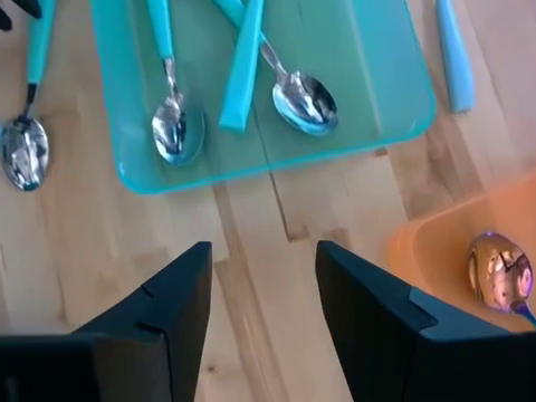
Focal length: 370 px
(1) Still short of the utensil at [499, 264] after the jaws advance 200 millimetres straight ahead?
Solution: No.
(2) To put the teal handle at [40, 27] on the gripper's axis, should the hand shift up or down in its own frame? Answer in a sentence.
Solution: To aim directly at the teal handle at [40, 27], the end effector must shift, in its own frame, up.
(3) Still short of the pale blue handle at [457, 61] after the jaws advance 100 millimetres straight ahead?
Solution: Yes.
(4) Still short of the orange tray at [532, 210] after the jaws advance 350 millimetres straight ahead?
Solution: No.
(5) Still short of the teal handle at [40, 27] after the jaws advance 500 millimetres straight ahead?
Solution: No.
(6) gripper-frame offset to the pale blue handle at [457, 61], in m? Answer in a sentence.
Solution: The TCP reaches the pale blue handle at [457, 61] after a tool-frame translation of 0.149 metres right, 0.058 metres up and 0.187 metres forward.
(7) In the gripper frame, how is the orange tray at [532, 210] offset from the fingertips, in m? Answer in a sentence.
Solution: The fingertips will meet the orange tray at [532, 210] after a gripper-frame move of 0.199 metres right, 0.042 metres down and 0.144 metres forward.
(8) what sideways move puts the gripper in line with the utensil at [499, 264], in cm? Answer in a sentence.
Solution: Lining my fingers up with the utensil at [499, 264] takes a sideways move of 15.4 centimetres right.
